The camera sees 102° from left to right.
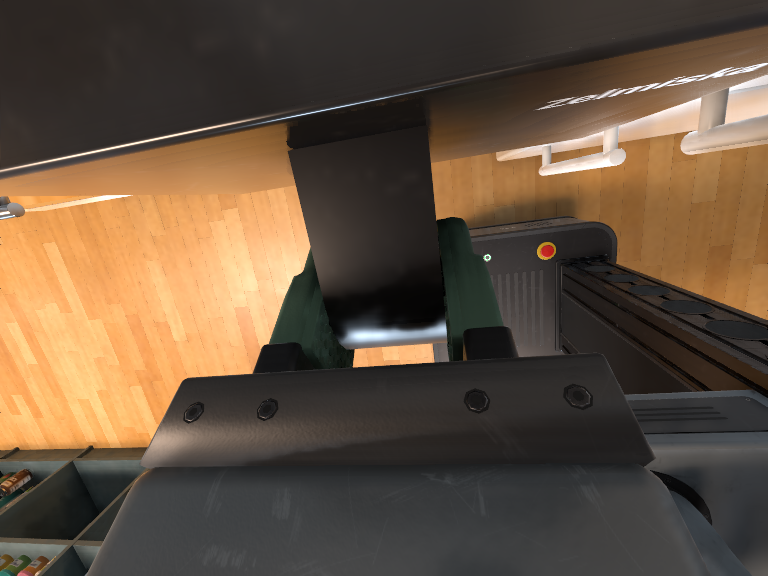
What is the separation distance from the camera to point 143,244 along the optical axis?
4.192 ft

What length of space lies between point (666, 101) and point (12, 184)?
180mm

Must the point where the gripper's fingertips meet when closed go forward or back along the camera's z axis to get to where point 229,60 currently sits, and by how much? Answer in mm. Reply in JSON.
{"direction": "back", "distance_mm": 76}

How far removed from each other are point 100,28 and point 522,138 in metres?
0.135

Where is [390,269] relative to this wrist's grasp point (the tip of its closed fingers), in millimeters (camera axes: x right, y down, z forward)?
(-2, 5, -41)

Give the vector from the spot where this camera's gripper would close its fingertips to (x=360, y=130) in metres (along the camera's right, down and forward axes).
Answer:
(-0.010, -0.026, -0.057)

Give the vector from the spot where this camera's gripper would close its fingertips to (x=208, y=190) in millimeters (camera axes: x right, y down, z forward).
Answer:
(-90, -37, 22)

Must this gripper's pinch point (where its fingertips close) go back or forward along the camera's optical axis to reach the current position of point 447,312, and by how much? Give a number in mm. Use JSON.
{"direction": "back", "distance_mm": 41}

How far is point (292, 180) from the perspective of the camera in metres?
0.165

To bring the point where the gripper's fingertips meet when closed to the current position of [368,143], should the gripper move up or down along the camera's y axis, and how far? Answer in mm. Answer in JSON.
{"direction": "up", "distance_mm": 26}

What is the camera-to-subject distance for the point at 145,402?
60.04 inches

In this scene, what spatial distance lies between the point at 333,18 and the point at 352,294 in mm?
63

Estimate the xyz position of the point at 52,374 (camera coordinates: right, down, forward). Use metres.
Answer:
(-1.637, 0.427, 1.551)

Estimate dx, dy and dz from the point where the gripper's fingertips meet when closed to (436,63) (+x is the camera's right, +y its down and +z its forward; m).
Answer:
(0.004, -0.026, -0.080)

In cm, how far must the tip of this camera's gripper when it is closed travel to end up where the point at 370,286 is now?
4.1

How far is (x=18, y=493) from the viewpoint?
5.427 ft

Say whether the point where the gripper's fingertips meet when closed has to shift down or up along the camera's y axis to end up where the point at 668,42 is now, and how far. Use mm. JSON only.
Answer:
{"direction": "up", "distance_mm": 27}

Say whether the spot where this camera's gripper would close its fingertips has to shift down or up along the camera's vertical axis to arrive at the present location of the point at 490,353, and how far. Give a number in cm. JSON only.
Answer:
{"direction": "down", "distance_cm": 2.5}

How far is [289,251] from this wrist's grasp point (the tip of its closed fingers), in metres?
1.143

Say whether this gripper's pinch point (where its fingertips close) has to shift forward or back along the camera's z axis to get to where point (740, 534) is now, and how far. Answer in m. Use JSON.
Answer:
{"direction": "forward", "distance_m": 0.178}
